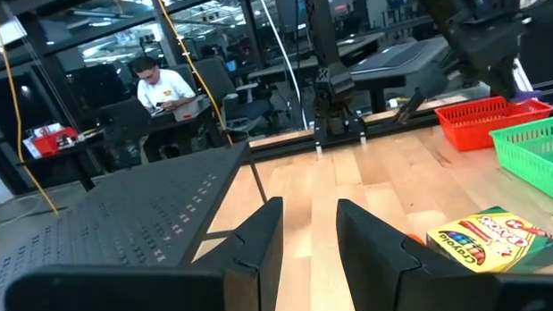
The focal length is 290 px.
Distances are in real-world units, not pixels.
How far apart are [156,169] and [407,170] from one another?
43.7 cm

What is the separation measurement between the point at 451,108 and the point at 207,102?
2128 millimetres

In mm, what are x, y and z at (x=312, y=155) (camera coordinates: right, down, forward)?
(88, 1, 712)

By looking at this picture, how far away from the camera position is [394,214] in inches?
17.10

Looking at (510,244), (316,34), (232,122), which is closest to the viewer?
(510,244)

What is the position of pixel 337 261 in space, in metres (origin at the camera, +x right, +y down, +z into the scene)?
(0.081, 0.141, 0.381)

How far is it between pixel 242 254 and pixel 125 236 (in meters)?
0.255

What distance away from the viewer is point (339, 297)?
32.9 centimetres

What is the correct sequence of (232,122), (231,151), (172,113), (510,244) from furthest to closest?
(232,122)
(172,113)
(231,151)
(510,244)

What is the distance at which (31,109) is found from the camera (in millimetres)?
3467

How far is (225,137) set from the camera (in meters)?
2.552

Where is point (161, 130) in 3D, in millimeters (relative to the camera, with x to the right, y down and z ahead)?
(-936, -199, 2359)

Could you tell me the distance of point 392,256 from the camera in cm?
6.4

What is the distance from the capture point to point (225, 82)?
9.424 ft

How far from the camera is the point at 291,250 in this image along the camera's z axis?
1.391ft

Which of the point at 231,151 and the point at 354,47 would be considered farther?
the point at 354,47

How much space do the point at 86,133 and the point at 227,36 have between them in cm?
172.7

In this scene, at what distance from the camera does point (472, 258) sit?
29.4 centimetres

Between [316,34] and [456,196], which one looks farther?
[316,34]

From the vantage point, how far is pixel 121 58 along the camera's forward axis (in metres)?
3.407

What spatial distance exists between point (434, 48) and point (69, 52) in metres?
3.886

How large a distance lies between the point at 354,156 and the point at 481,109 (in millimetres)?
275
